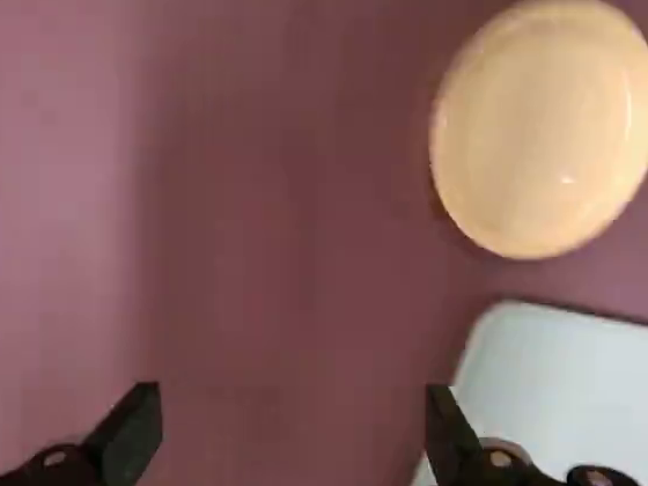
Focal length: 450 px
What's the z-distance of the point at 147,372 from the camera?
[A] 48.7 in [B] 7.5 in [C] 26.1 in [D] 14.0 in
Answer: [D]
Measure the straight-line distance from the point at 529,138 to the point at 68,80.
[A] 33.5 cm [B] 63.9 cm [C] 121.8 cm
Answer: [A]
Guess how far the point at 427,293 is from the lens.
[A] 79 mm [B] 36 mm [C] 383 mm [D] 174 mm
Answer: [C]
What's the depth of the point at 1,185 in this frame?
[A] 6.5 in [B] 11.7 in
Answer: [B]
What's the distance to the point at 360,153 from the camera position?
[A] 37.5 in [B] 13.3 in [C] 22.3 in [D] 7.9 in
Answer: [B]
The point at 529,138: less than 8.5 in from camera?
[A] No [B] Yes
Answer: [A]
